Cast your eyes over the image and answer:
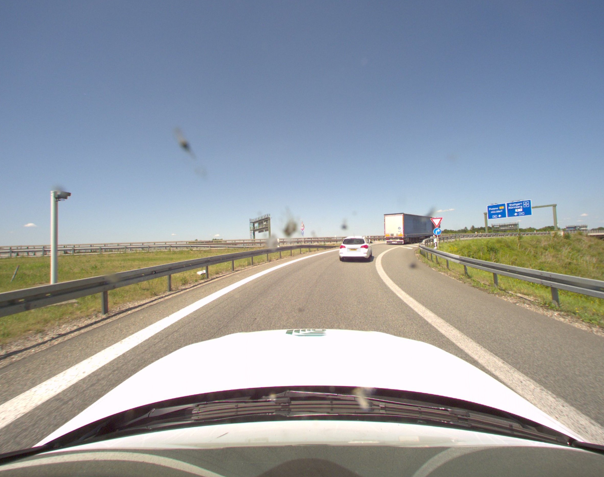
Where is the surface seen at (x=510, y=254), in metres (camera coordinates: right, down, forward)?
(27.67, 2.06, 32.62)

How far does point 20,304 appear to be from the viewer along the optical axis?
3.43m

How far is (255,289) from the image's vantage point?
266 inches

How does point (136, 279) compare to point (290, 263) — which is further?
point (290, 263)

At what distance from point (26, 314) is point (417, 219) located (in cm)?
3768

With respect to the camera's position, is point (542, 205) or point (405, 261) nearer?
point (405, 261)

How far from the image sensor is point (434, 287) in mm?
7157

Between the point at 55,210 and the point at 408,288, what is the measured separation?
9.12 m

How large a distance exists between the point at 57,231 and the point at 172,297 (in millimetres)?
3093

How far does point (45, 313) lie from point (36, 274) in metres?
7.55

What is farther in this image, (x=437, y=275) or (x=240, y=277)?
(x=437, y=275)

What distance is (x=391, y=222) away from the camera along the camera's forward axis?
31.8 meters

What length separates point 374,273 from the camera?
9.64 metres

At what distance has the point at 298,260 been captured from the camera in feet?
47.2

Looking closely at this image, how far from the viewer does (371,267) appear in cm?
1142

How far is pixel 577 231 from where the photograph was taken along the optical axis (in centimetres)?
6421

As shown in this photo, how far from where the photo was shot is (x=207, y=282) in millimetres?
7797

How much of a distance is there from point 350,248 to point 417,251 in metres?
10.1

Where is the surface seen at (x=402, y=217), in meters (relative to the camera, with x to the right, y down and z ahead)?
(12.45, -2.59, 30.63)

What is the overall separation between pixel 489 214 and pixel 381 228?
2305 inches

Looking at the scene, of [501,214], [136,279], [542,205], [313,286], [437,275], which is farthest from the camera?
[501,214]

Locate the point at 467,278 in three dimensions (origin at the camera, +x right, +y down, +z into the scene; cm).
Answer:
(577, 137, 860)

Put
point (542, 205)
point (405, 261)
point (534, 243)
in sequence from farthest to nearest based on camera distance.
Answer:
point (542, 205)
point (534, 243)
point (405, 261)
